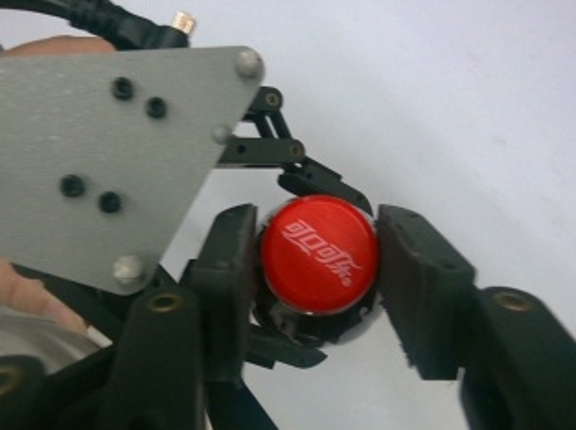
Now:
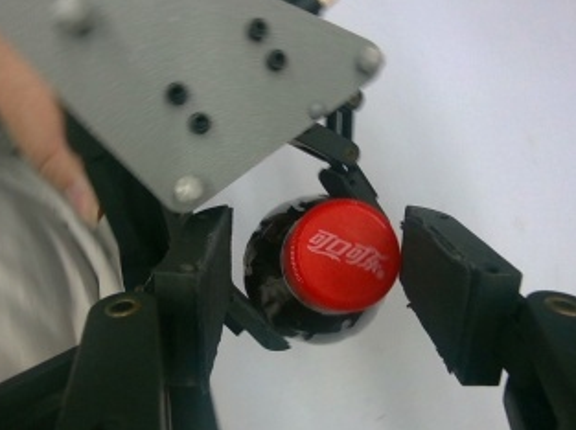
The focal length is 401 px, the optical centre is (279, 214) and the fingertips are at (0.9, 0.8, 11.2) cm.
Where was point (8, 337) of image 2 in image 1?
out of view
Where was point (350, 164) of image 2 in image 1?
[301, 160]
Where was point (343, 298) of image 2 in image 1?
[328, 298]
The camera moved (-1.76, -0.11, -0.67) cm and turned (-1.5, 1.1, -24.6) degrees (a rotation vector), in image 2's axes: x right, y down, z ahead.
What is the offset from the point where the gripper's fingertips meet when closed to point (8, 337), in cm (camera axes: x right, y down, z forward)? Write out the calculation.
Match in image 1: out of view, so can't triangulate
Depth by eye ≈ 25.9 cm
Right of the camera ≈ -17.7 cm
Down from the camera ≈ 8.1 cm
Offset = (right, down, depth) - fingertips = (-17.7, 8.1, 25.9) - (0.9, 0.8, 11.2) = (-18.6, 7.3, 14.7) cm
Would closing now pinch that exact spot? no
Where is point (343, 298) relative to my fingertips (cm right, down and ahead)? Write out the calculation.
Match in image 1: (328, 298)
Lens distortion: small
Without the rotation = (328, 298) rotated by (1.5, -1.1, 24.6) degrees = (283, 298)
Shift in x = 283 - 343 = -60 px
Pixels from centre = 283 - 279 = 4 px
Depth = (focal length · move right - pixels from centre · move ahead) / shift = (401 · (-1.76) - 4 · (-0.67)) / (-60) = (-705.76 - (-2.68)) / (-60) = -703.08 / (-60) = 11.7 cm
Right of the camera = (x - centre x) · depth / focal length = (343 - 279) · 11.7 / 401 = 1.9 cm
Down from the camera = (y - centre y) · depth / focal length = (298 - 214) · 11.7 / 401 = 2.5 cm
Offset = (right, down, depth) - fingertips = (1.9, 2.5, 11.7) - (0.9, 0.8, 11.2) = (1.0, 1.7, 0.5) cm
Would closing now pinch that exact spot? maybe
